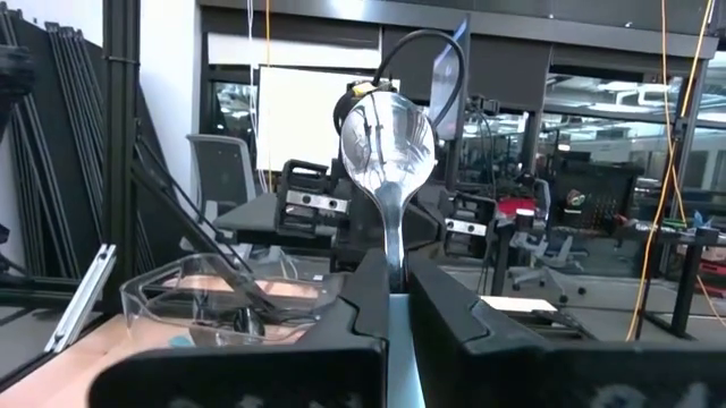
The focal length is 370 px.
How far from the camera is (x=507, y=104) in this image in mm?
3346

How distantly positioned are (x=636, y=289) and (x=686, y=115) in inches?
67.11

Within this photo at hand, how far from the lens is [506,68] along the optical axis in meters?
3.297

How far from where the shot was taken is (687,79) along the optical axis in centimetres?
338.5

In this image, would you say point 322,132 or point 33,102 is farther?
point 322,132

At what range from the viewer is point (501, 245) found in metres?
2.726

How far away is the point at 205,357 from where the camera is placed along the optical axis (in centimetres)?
3.3

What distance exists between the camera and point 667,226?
7.681 ft

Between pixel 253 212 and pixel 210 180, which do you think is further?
pixel 210 180

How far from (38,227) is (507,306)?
2.744 metres

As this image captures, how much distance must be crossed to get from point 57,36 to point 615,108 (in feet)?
14.542

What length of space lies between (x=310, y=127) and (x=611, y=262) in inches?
117.96

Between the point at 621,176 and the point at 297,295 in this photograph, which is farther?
the point at 621,176

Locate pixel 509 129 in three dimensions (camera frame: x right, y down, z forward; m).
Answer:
(1.310, -0.689, 3.430)

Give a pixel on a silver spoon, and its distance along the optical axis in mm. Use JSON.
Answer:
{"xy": [387, 143], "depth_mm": 116}

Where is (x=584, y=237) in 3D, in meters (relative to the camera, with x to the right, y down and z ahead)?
(1.265, 0.203, 2.147)

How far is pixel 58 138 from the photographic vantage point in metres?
2.258

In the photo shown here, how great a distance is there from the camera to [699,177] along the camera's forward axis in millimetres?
3575
